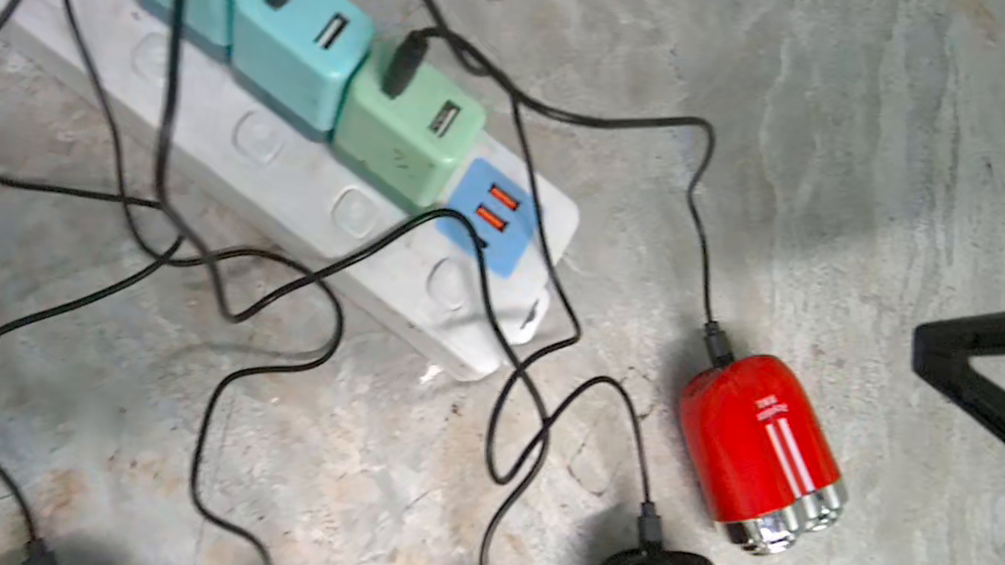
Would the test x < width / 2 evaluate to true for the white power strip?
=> yes
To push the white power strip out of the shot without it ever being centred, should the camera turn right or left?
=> right
